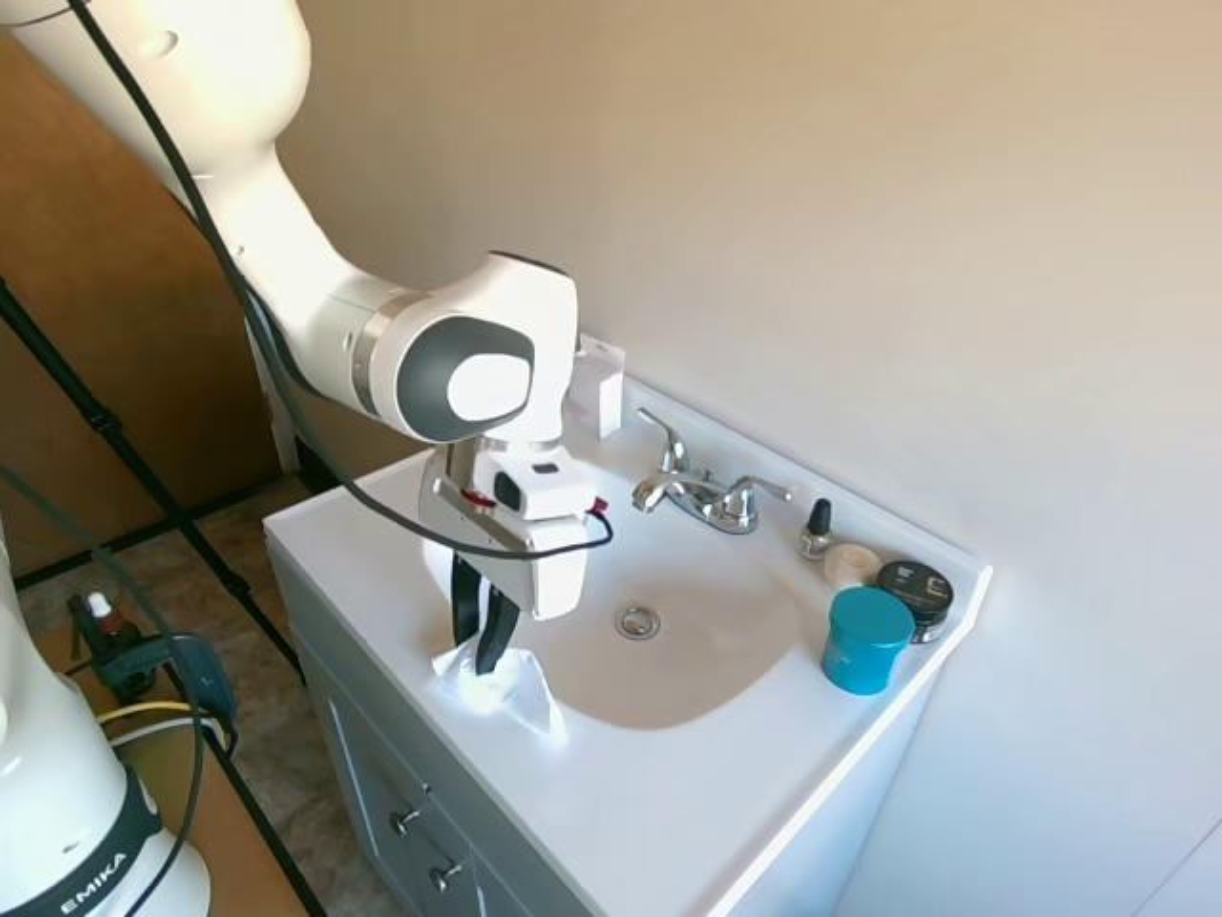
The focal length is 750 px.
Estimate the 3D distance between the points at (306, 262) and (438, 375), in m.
0.130
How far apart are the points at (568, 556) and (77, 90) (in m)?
0.382
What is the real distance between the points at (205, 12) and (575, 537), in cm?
37.7
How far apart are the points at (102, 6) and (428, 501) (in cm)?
44.6
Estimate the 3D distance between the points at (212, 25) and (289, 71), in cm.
3.9
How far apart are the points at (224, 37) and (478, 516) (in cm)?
38.3
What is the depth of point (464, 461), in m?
0.569
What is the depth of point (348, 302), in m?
0.502
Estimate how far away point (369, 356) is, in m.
0.472
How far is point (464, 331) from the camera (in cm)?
47.0
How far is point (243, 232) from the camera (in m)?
0.451
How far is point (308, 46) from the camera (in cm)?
34.6
